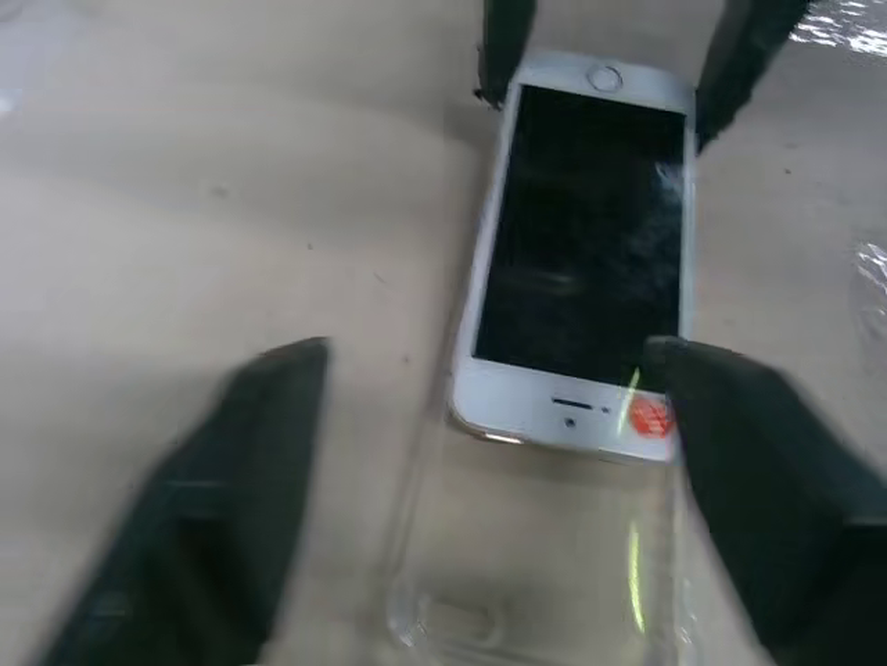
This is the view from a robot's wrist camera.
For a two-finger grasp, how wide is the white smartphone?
about 5.3 centimeters
